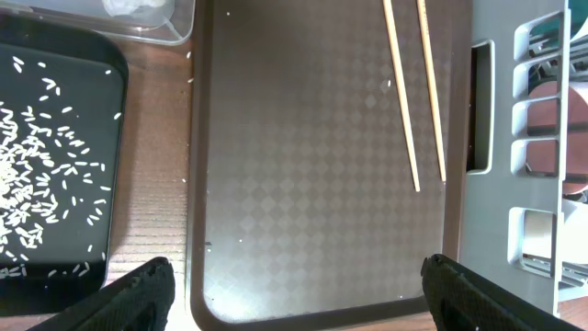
**Quick one: lateral offset from the jaws to the brown serving tray near (315,231) (inches)?**
I'd say 0.8 in to the right.

**Is the black tray near (78,54) to the gripper's left or to its right?**
Left, no doubt.

**If we only count the gripper's forward direction, how far is the black tray near (78,54) from the fingertips (inches)?**
The black tray near (78,54) is 6.5 in ahead.

**How far ahead of your fingertips is the brown serving tray near (315,231), counting only the way the gripper faces (inches)?**
Close to 6.6 in.

